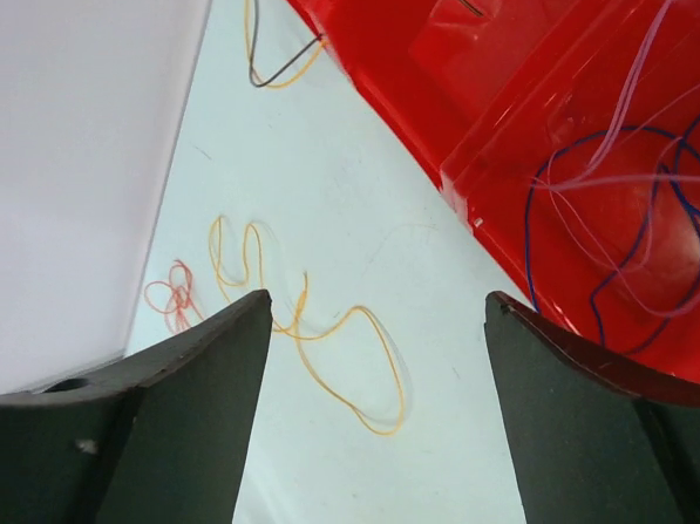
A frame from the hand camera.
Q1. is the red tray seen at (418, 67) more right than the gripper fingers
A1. yes

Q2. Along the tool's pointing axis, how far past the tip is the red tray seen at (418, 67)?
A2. 0.194m

